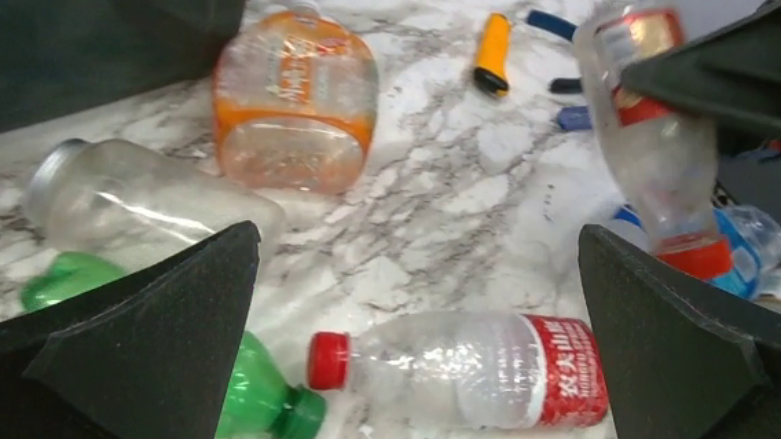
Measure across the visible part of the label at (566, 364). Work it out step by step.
Real size ≈ 6.6 cm
Edges: (562, 317), (572, 426)
Size in the image = √((572 − 562)² + (426 − 317)²) = 109 px
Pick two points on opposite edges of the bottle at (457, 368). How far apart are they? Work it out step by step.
Real size ≈ 6.7 cm
Edges: (457, 313), (457, 425)
Size in the image = 425 − 313 = 112 px
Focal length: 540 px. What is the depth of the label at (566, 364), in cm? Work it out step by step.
Depth = focal length × real size ÷ size in the image = 540 × 6.6 ÷ 109 = 32.7 cm
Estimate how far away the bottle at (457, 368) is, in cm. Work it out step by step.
Depth = focal length × real size ÷ size in the image = 540 × 6.7 ÷ 112 = 32.3 cm
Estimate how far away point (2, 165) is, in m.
0.335
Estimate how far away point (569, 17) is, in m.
0.680
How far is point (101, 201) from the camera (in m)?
0.305
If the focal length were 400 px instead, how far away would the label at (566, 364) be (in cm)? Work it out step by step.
Depth = focal length × real size ÷ size in the image = 400 × 6.6 ÷ 109 = 24.2 cm
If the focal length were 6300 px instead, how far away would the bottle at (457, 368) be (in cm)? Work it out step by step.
Depth = focal length × real size ÷ size in the image = 6300 × 6.7 ÷ 112 = 376.9 cm
